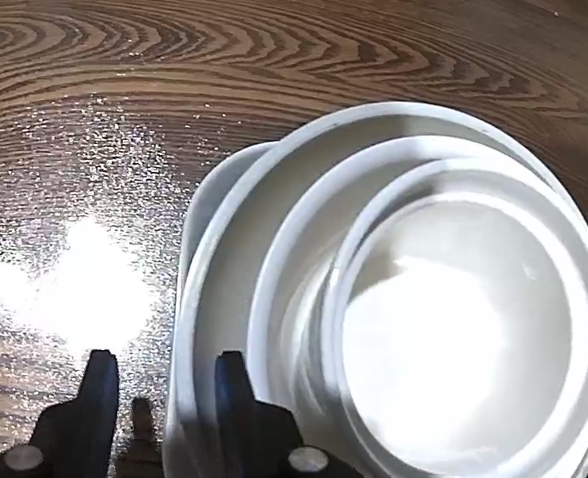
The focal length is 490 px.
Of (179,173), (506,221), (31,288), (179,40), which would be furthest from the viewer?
(179,40)

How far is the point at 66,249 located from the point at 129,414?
0.219 feet

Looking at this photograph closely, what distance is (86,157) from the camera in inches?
7.26

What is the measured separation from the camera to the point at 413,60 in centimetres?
24.6

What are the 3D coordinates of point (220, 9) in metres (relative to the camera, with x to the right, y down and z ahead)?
(-0.032, -0.115, 0.226)

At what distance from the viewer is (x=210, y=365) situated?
0.12 m

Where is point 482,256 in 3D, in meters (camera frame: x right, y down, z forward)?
(0.059, 0.005, 0.146)

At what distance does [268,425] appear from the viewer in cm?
9.1

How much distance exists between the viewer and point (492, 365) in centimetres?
14.4

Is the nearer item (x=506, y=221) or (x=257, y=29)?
(x=506, y=221)

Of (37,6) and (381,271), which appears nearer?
(381,271)

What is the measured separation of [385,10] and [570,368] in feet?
0.68

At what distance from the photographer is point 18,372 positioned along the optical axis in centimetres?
15.2

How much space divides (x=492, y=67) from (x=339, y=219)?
20.0cm

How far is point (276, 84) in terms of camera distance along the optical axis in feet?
0.71

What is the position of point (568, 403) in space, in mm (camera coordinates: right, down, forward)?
(86, 47, 126)

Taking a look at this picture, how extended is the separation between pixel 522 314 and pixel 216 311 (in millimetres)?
97

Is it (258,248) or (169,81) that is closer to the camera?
(258,248)

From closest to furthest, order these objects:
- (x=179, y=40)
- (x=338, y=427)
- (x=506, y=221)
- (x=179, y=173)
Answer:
(x=338, y=427) < (x=506, y=221) < (x=179, y=173) < (x=179, y=40)

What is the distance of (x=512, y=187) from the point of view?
136 mm

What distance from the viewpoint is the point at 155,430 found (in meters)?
0.16

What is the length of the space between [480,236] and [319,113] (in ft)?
0.34

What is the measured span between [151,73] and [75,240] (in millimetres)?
84
